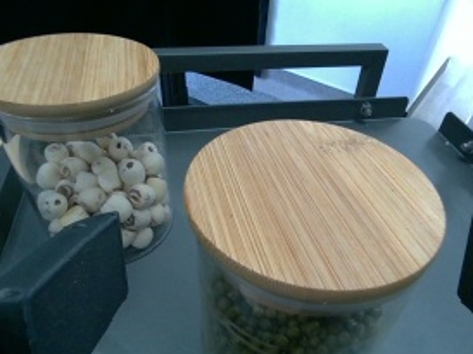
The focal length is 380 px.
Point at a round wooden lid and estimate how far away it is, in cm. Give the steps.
Pixel: (316, 209)
Opposite edges: (184, 186), (442, 237)
Size in the image = √((442 − 184)² + (237 − 186)²) = 263 px
Physical size ≈ 6.3 cm
Distance = focal length × physical size / size in the image = 380 × 6.3 / 263 = 9.1 cm
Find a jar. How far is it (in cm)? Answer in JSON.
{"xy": [64, 87], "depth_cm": 12.7}
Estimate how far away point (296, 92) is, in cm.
176.5
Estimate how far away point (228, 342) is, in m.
0.11
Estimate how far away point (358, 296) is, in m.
0.08
